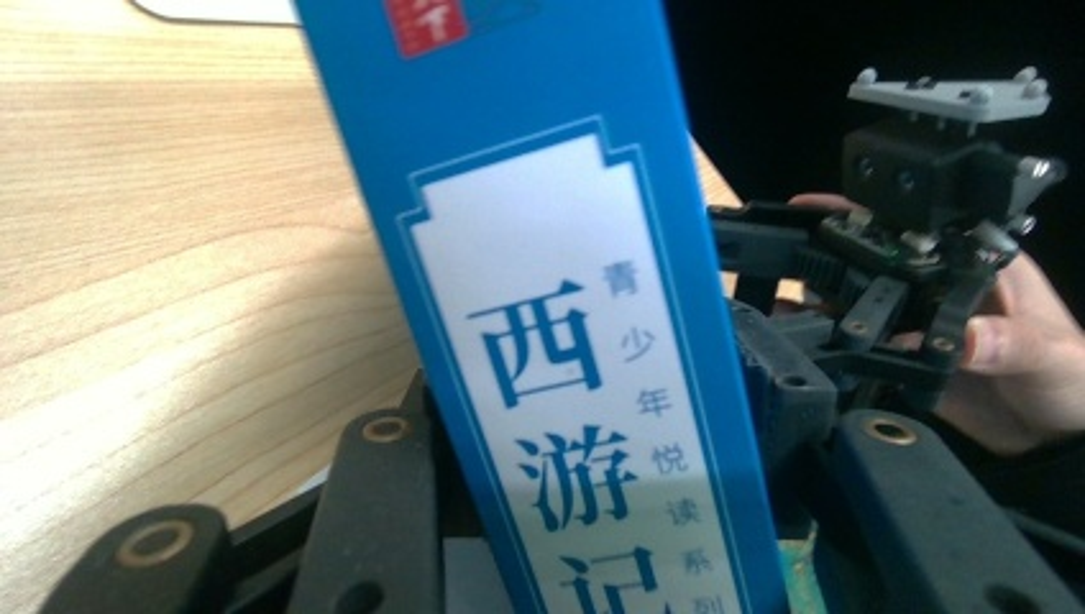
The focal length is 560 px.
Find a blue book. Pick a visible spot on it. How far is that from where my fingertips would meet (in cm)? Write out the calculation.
Where the fingertips would meet: pixel (595, 339), depth ≈ 11.2 cm
Blue book: pixel (507, 101), depth ≈ 5.5 cm
Forward = object depth - fingertip depth = 5.5 - 11.2 = -5.7 cm
Right of the fingertips ≈ -1.4 cm
Down from the fingertips ≈ -2.7 cm
Distance = √(forward² + right² + down²) = √((-5.7)² + (-1.4)² + (-2.7)²) = 6.5 cm
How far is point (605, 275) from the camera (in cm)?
6.0
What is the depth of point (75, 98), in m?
0.153
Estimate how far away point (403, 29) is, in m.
0.054
